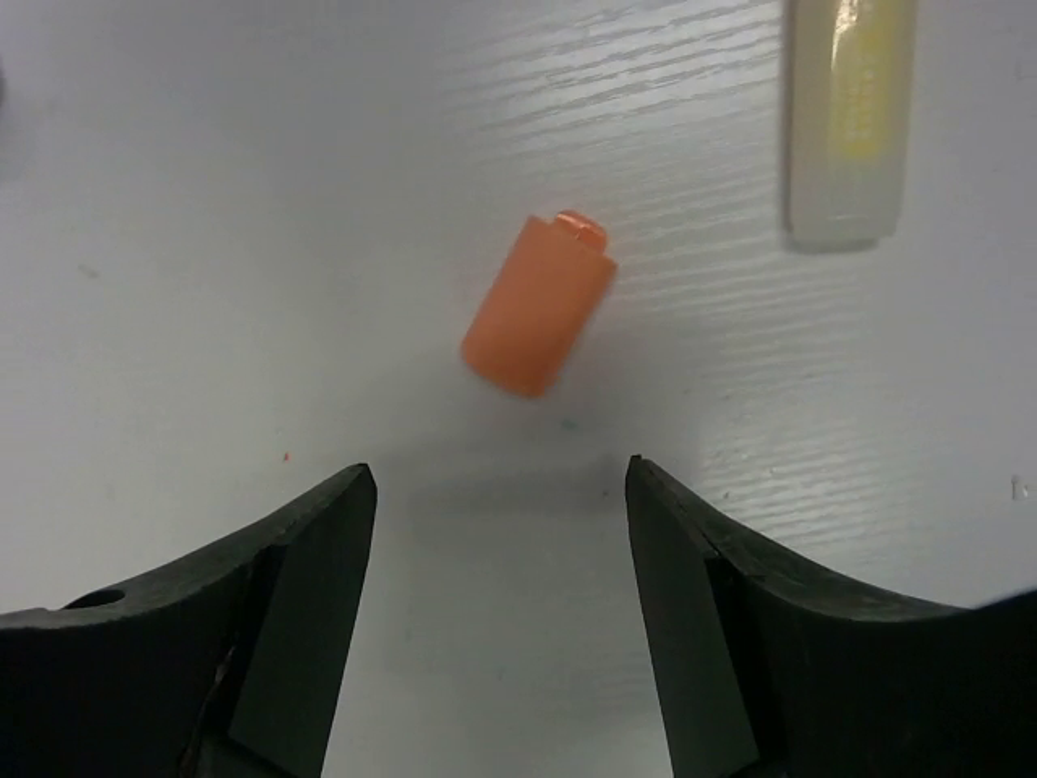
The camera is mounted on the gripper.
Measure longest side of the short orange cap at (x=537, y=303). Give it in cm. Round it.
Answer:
About 5 cm, I think.
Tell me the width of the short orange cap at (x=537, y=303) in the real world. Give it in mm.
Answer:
I'd say 24 mm.
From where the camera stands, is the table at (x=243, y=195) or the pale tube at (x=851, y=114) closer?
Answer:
It's the pale tube.
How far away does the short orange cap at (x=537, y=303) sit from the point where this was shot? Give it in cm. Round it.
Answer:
I'd say 15 cm.
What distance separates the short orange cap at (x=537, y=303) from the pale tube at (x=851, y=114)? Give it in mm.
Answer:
Approximately 81 mm.
